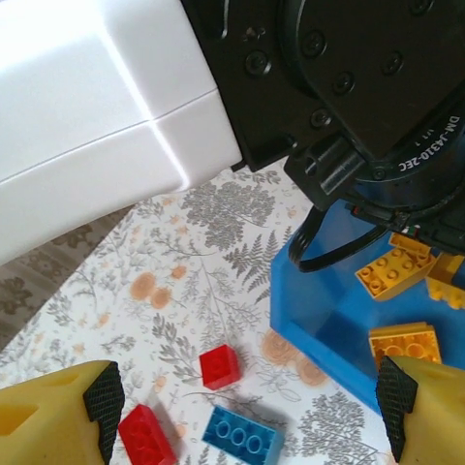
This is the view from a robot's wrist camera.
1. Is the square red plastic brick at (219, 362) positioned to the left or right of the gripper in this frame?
left
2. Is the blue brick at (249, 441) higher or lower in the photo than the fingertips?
lower
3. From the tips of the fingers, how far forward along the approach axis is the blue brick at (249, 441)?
approx. 0.138 m
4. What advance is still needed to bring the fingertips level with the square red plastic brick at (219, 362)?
approx. 0.205 m
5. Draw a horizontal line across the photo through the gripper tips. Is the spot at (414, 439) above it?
no
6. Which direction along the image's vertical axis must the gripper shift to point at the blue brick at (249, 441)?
down
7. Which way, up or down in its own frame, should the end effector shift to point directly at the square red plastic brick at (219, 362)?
down
